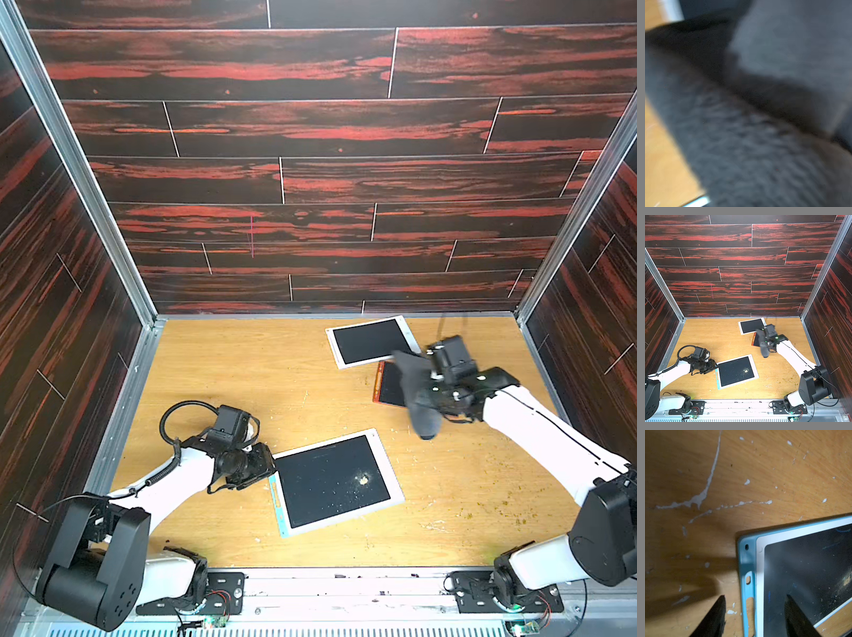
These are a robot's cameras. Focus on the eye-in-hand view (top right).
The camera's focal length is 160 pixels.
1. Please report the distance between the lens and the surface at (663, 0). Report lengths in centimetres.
It's about 36.9 centimetres away.
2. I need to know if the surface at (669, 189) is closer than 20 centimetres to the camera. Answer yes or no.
no
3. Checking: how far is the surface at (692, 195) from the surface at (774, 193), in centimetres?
Somewhere around 27.7 centimetres.
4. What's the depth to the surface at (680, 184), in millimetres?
About 293 millimetres from the camera.
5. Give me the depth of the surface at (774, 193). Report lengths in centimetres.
Estimated at 4.9 centimetres.
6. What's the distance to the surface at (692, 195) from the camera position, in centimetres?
It's 28.2 centimetres away.
